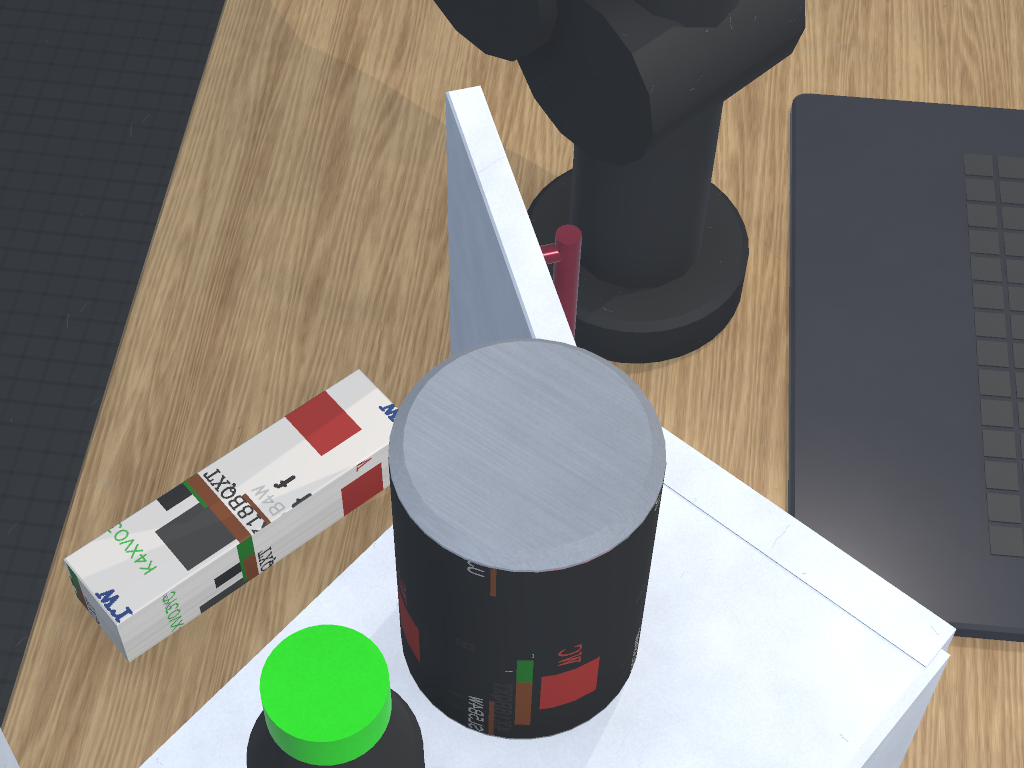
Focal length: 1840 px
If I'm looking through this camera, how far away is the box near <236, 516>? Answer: 86.8 cm
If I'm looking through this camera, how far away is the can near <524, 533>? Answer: 47.1 cm
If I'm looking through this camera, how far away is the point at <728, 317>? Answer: 97.7 cm
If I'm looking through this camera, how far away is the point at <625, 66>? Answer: 80.0 cm
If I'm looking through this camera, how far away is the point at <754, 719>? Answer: 56.2 cm
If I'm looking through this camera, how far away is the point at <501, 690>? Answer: 52.6 cm
